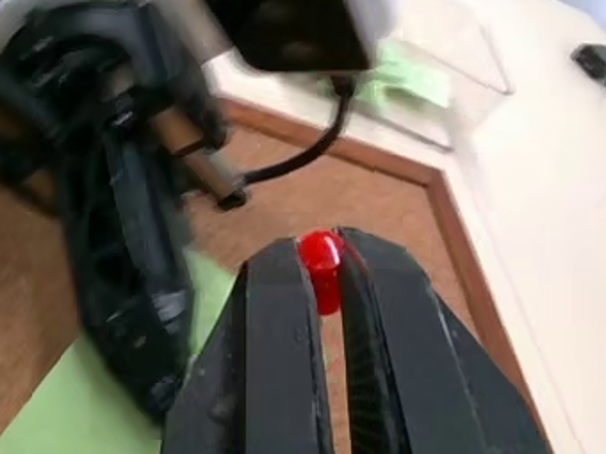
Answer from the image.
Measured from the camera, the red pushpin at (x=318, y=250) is 9.3cm away.
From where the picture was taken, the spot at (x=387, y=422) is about 6.6cm away.
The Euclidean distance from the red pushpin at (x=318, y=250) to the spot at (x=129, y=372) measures 7.9cm.
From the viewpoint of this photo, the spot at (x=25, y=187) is 19.0cm away.
